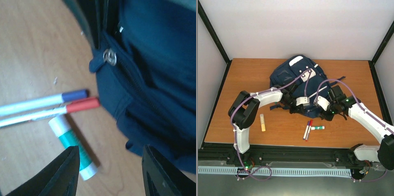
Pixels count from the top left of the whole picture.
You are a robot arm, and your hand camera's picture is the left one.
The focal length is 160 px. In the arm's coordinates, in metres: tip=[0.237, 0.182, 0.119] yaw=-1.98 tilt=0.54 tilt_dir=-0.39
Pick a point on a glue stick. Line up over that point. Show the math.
Glue stick: pixel (69, 143)
Where the gripper would land: (112, 132)
Gap right in the image ~ -0.049 m
Gap up in the image ~ -0.012 m
Image right, in the arm's axes = (cos(yaw), sin(yaw)) = (cos(-1.98), sin(-1.98)) = (-0.398, -0.917)
Image up, in the arm's axes = (-sin(yaw), cos(yaw)) = (0.917, -0.398)
Move = gap right * image right + gap up * image up = -0.049 * (-0.398, -0.917) + (-0.012) * (0.917, -0.398) = (0.008, 0.050) m
Goal = tip + move = (0.237, 0.182) + (0.008, 0.050) = (0.245, 0.232) m
Distance to move = sqrt(0.008**2 + 0.050**2) = 0.051 m
Already lined up (within 0.02 m)? 0.051 >= 0.02, so no
